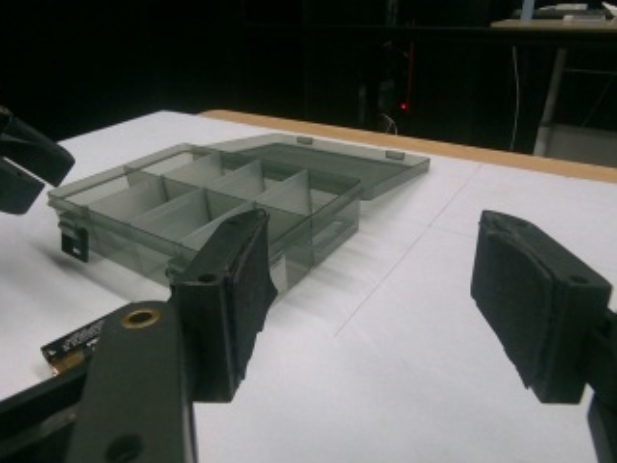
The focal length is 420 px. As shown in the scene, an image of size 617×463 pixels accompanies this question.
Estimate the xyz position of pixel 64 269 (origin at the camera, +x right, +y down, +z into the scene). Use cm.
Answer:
(-17.0, 2.6, 30.4)

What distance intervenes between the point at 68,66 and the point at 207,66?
40.7 centimetres

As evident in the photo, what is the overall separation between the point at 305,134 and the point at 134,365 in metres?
0.56

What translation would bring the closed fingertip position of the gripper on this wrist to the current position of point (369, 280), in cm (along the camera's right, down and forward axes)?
(2.2, 2.5, 15.6)

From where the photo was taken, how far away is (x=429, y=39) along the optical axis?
112.1 centimetres

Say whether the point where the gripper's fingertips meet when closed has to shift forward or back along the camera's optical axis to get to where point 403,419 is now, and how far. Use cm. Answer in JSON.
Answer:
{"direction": "forward", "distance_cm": 6.8}

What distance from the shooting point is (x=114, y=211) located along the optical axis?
1.024 ft

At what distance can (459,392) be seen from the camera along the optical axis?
18.8cm

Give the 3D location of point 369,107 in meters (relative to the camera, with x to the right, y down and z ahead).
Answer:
(0.288, -0.584, 1.954)

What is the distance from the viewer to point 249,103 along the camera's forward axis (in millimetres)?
1456

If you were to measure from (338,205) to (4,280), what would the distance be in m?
0.23

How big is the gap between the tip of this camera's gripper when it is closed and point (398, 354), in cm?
11.9

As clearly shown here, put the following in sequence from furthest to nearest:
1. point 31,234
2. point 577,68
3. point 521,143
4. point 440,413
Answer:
point 521,143, point 577,68, point 31,234, point 440,413

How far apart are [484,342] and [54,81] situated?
1077 millimetres

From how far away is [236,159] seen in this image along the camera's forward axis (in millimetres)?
372

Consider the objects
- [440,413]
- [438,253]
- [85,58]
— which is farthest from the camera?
[85,58]

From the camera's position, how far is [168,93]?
122.6cm

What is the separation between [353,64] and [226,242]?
5.861 ft

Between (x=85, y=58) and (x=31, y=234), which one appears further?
(x=85, y=58)

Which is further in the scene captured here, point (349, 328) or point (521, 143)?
point (521, 143)

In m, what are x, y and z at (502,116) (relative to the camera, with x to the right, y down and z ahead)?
(0.798, -0.472, 1.666)

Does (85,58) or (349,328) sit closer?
(349,328)

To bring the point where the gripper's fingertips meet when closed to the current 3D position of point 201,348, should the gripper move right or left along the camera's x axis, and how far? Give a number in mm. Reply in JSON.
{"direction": "left", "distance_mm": 36}

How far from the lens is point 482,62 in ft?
5.04

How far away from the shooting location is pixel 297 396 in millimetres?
194

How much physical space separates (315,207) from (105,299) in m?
0.16

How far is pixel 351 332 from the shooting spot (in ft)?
0.75
